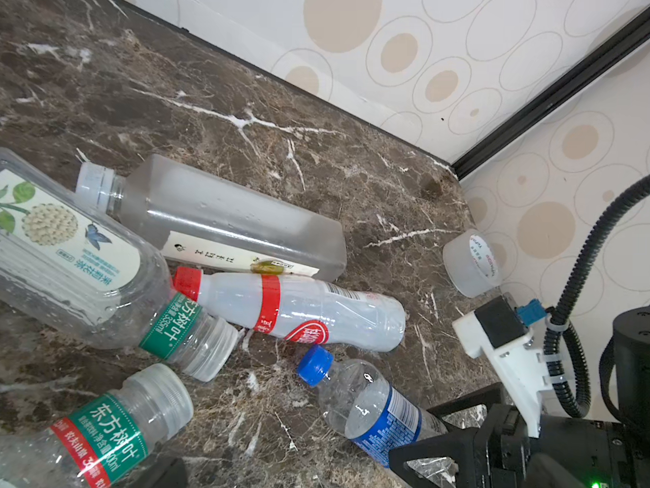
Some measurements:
1. Judging sizes from this photo as if everything were the same distance away, would you underestimate or overestimate the size of the green-banded bottle at pixel (43, 243) relative to the red-capped bottle at pixel (296, 307)?
overestimate
2. Which of the frosted square bottle at pixel (228, 221) or the red-capped bottle at pixel (296, 307) survives longer if the picture is cropped upward from its bottom?
the frosted square bottle
3. After applying np.flipud to the image, which would appear higher, the frosted square bottle at pixel (228, 221) or the red-capped bottle at pixel (296, 307)?
the red-capped bottle
4. With depth measured from the camera, does `depth(the frosted square bottle at pixel (228, 221)) < depth(the green-banded bottle at pixel (43, 243))` hold?
no
